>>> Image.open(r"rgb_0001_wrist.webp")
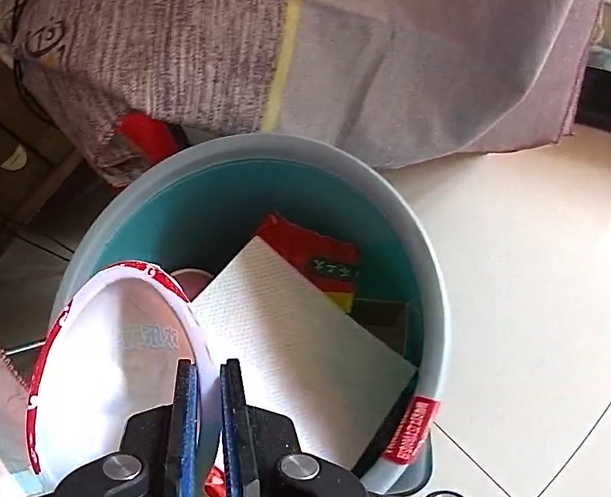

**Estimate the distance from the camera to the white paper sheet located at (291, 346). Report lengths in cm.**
It's about 27.5 centimeters away.

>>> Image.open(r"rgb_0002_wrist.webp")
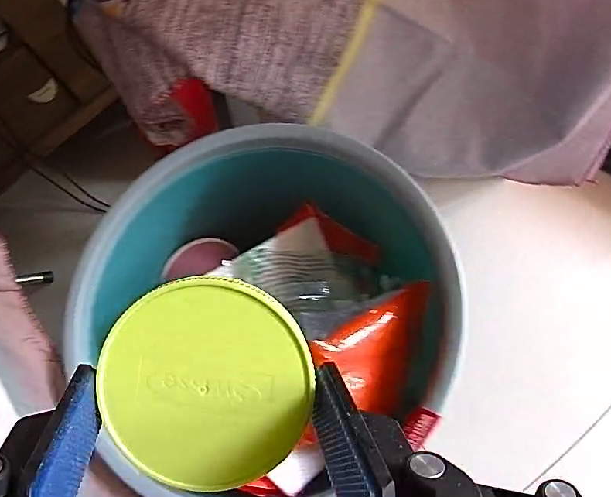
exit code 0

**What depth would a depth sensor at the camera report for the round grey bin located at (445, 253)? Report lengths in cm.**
The round grey bin located at (445, 253) sits about 24.0 centimeters away.

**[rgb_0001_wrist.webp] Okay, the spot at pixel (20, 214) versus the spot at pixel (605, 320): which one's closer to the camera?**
The spot at pixel (605, 320), I think.

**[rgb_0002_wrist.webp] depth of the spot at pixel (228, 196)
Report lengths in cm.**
Its depth is about 33.2 centimeters.

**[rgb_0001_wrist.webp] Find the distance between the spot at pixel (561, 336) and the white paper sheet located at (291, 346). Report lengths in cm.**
Roughly 48.1 centimeters in a straight line.

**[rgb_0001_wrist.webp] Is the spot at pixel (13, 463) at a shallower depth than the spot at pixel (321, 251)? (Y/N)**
Y

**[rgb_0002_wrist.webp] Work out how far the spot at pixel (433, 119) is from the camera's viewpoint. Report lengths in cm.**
Approximately 39.5 centimeters.

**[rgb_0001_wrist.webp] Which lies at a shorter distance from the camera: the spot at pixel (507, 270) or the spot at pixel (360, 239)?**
That would be the spot at pixel (360, 239).

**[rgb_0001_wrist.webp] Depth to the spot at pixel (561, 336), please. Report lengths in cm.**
About 58.2 centimeters.

